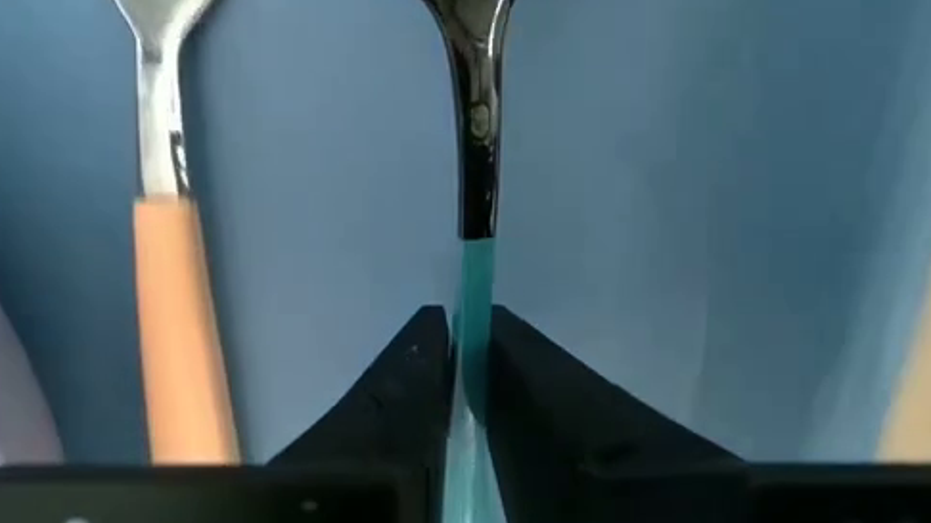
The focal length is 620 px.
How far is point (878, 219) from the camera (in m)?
0.110
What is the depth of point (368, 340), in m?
0.128
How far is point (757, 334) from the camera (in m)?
0.119
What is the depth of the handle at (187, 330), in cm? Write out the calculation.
Actual size ≈ 1.4 cm
Endpoints: (140, 337), (214, 327)
Apparent size = sqrt((214 - 140)^2 + (337 - 327)^2) = 75 px
Distance = focal length * actual size / apparent size = 620 * 1.4 / 75 = 11.6 cm
